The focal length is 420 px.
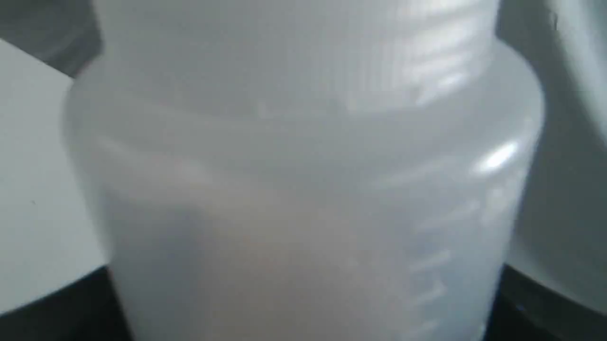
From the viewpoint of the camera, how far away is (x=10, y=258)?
337 mm

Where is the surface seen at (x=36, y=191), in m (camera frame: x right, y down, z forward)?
(-0.243, 0.028, 0.387)

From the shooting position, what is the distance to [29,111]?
44.9 centimetres

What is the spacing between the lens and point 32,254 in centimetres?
34.6

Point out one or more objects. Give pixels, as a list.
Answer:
- translucent bottle [304,189]

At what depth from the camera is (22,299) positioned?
31.9 centimetres

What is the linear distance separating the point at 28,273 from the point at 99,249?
0.176 feet

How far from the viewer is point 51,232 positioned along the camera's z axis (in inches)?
14.38

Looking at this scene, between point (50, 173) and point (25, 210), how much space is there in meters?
0.047

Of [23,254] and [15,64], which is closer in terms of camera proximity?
[23,254]

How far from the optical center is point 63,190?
398 millimetres

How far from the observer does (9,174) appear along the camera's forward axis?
15.27 inches

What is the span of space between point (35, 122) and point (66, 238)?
0.149m

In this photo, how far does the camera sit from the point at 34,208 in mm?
375

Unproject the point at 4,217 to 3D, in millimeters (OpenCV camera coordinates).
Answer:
(-252, 48, 359)

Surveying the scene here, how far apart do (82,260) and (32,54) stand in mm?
306
